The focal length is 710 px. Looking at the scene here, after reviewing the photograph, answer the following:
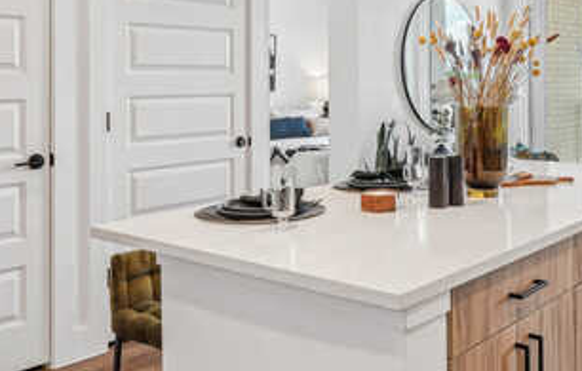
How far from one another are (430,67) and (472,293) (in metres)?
4.46

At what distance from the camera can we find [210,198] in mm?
3917

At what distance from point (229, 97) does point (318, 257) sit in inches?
103

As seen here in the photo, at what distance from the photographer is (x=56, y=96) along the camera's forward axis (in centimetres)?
331

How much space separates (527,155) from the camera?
5.69 meters

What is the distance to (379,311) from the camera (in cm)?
128

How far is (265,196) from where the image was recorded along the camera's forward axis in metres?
1.87

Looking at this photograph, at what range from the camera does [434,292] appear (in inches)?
49.1

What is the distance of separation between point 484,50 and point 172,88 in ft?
6.70

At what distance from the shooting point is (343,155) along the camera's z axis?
5.17m

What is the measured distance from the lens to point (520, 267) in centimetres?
152

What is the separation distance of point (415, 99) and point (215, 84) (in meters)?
2.12

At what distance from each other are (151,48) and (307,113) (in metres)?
2.83

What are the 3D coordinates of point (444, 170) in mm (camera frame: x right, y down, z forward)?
(429, -42, 1957)

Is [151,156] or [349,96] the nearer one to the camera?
[151,156]

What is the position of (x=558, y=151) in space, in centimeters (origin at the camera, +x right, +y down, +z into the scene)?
(251, -32, 640)

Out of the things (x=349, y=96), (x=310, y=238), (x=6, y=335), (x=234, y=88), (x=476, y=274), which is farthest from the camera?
(x=349, y=96)

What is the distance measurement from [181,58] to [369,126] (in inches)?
72.6

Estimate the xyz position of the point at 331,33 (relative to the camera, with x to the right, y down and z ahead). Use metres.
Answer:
(0.30, -1.11, 5.17)

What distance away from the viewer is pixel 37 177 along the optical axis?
332cm

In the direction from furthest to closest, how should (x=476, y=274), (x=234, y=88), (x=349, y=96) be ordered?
(x=349, y=96)
(x=234, y=88)
(x=476, y=274)

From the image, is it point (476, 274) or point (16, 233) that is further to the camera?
point (16, 233)

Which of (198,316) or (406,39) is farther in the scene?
(406,39)
